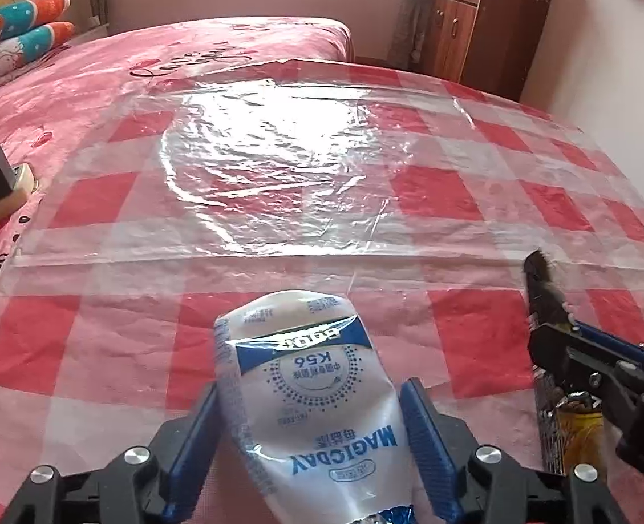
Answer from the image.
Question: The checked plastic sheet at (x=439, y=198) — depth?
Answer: 21.5 centimetres.

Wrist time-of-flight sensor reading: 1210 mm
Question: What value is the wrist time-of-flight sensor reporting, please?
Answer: 1210 mm

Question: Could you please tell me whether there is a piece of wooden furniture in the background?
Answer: Yes, there is.

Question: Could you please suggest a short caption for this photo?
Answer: Gripper at a white-and-blue packet

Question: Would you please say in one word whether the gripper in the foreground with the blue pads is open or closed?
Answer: Open

